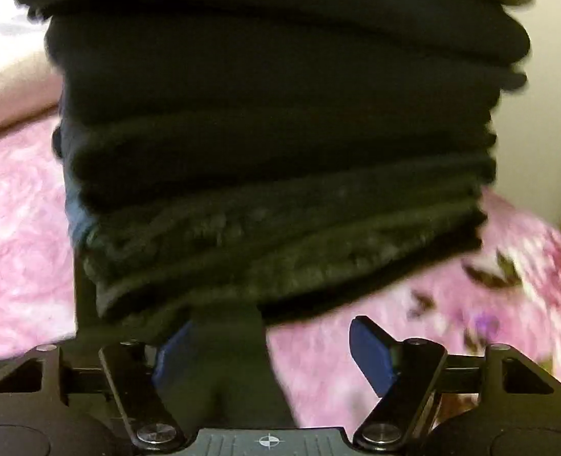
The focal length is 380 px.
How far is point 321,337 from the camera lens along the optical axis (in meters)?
0.271

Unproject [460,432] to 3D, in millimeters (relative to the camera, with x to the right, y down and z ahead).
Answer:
(31, 35, 53)

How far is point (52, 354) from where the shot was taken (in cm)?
7.6

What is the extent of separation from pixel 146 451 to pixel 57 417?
18mm

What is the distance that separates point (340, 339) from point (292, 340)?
0.121 feet

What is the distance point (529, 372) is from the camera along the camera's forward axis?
0.231 ft

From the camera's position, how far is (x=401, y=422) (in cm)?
6.0

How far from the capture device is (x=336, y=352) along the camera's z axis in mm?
264

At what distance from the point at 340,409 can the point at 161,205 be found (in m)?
0.173

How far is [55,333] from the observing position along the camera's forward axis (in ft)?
0.803

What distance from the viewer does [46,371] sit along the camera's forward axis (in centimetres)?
6.8

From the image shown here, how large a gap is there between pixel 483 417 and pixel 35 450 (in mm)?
77

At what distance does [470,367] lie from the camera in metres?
0.082

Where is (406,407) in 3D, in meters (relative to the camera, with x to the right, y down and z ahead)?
(0.024, 0.034, 0.064)

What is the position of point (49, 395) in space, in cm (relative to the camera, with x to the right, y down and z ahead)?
(-4.5, 3.3, 6.0)

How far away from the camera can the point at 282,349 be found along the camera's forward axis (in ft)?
0.850
